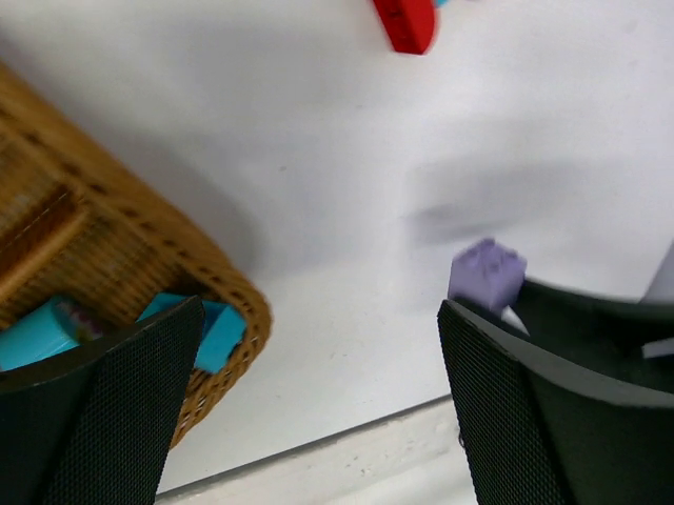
> From the jaws, how far left or right is the red lego at pixel (404, 20)?
A) right by 4 centimeters
B) left by 4 centimeters
A)
> Need to know: does aligning with the purple lego at pixel (487, 274) require a leftward move of the jaws?
A) No
B) Yes
A)
> From the tips of the fingers, how far forward along the approach axis is the red lego at pixel (404, 20)?
A) 10 centimeters
B) 17 centimeters
B)
> How far does the hand need to go straight ahead to be even with the purple lego at pixel (487, 274)?
A) 7 centimeters
B) 10 centimeters
A)
